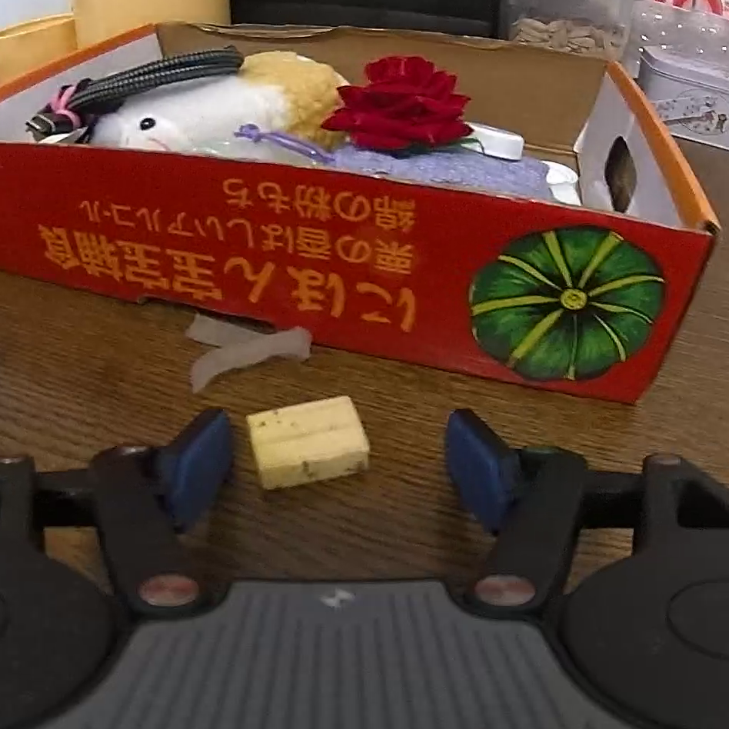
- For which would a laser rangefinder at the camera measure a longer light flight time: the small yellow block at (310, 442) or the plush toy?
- The plush toy.
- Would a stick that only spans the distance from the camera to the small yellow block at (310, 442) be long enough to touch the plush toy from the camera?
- No.
